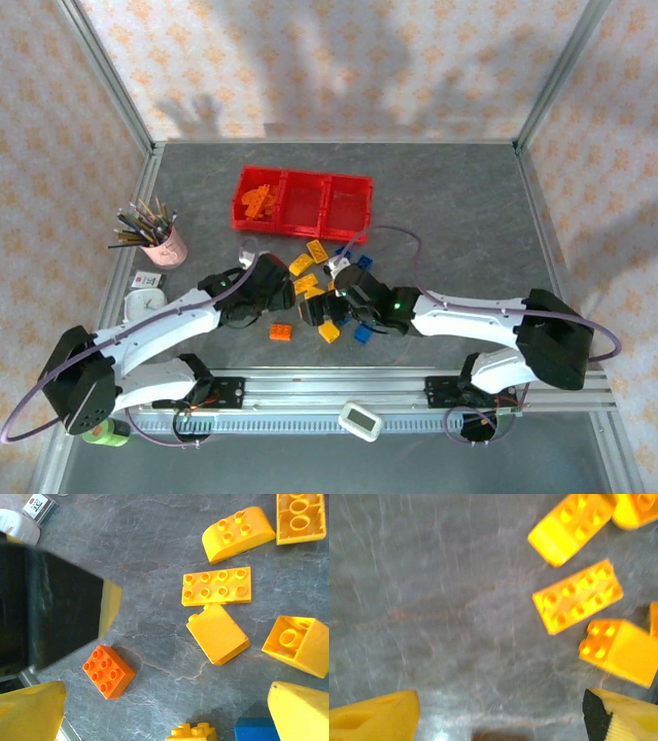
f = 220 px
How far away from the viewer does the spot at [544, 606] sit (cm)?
About 15.6 cm.
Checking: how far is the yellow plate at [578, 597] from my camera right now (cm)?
About 16.0 cm.
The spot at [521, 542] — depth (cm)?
About 16.4 cm.
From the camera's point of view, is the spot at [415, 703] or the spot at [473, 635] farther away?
The spot at [473, 635].
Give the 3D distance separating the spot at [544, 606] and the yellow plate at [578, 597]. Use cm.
About 2.7 cm.
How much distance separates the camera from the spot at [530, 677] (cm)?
About 16.4 cm.
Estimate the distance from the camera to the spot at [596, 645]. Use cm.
About 14.9 cm.
